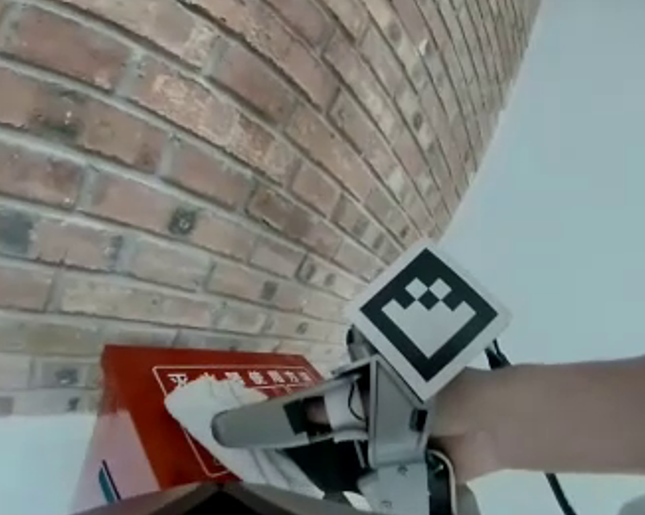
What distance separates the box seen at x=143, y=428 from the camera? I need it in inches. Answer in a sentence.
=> The depth is 6.8 inches.
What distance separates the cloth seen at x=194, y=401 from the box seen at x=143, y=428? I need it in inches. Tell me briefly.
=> About 2.0 inches.
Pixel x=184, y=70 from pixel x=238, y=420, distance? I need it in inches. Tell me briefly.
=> Just about 13.0 inches.
